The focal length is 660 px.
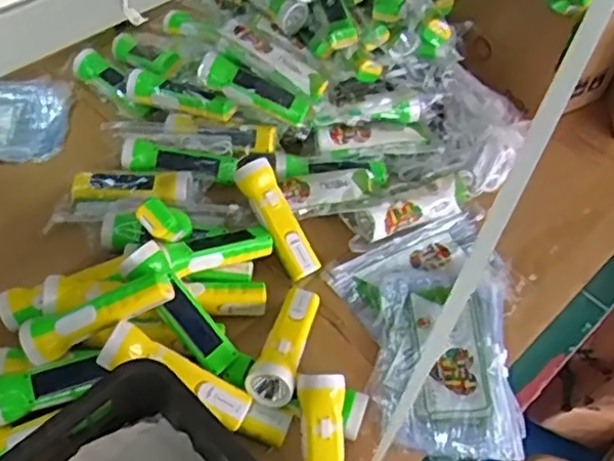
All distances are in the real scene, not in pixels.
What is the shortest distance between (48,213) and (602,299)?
0.776 m

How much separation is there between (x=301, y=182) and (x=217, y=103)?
18.6 centimetres

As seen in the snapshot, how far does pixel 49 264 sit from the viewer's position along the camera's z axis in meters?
0.870

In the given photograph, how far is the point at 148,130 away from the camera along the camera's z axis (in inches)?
40.62

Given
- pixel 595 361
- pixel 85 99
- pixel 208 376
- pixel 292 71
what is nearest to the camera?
pixel 208 376

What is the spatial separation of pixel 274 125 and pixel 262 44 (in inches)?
4.67

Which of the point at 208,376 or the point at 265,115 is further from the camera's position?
the point at 265,115

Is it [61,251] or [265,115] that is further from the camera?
[265,115]

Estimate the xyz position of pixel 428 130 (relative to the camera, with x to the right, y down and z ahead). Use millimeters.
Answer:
(189, -156, 1046)

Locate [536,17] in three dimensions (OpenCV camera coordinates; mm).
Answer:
(367, -340, 1083)

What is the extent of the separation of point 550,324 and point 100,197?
640 mm

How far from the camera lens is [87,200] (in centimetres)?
91.7

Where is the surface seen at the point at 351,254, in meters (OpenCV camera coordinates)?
(0.061, 0.033, 0.918)

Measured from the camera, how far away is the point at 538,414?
1.466 metres

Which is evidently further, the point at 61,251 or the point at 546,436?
the point at 546,436

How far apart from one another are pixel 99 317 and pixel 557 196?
0.692 metres

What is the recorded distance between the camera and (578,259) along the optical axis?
36.69 inches

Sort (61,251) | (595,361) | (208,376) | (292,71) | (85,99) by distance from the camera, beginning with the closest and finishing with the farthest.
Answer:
1. (208,376)
2. (61,251)
3. (292,71)
4. (85,99)
5. (595,361)

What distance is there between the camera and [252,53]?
956 millimetres

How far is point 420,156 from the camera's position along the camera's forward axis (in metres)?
1.030

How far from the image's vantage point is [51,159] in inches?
39.18

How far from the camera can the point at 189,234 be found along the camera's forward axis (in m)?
0.859

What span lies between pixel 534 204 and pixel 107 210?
626 mm
